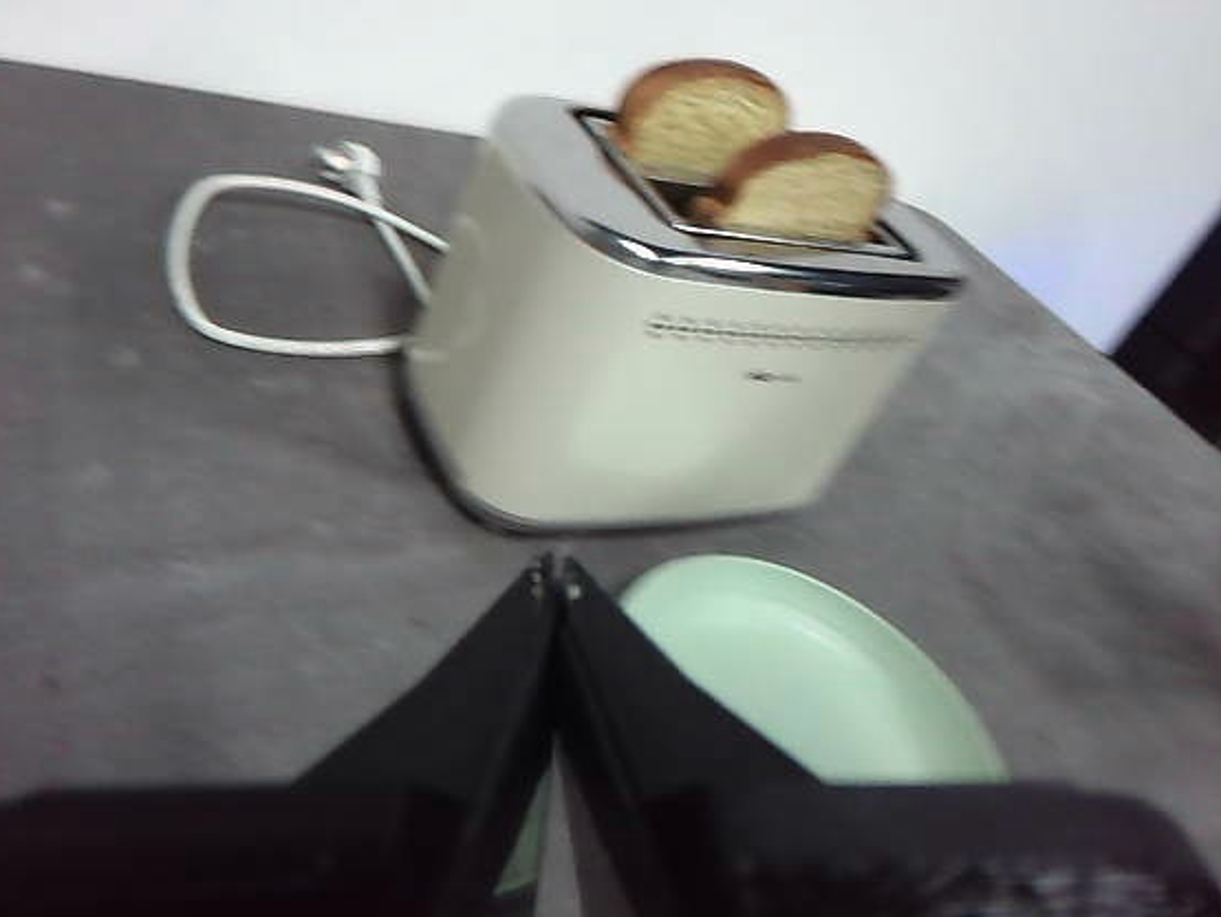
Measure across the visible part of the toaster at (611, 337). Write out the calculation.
Real span ≈ 24.5 cm
Opposite edges: (434, 282), (872, 418)
Span in the image = √((872 - 434)² + (418 - 282)²) = 459 px
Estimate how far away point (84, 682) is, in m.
0.371
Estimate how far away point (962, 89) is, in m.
1.145
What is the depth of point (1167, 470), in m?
0.863
